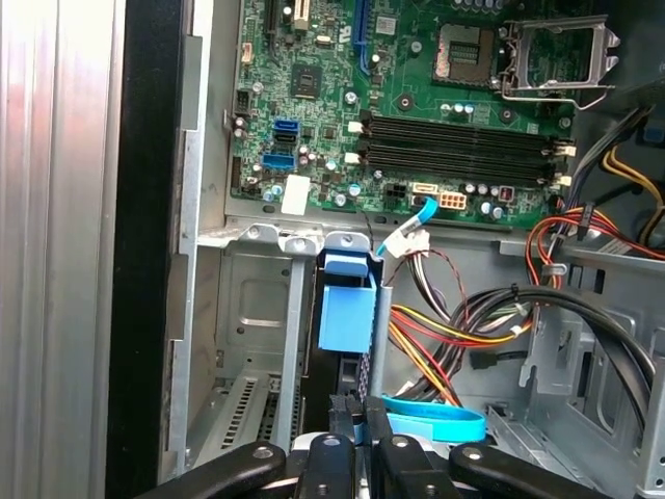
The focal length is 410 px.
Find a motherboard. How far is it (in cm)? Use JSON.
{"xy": [384, 101], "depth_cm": 29.1}
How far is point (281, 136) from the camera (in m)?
0.284
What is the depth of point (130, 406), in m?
0.146
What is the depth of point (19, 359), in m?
0.321
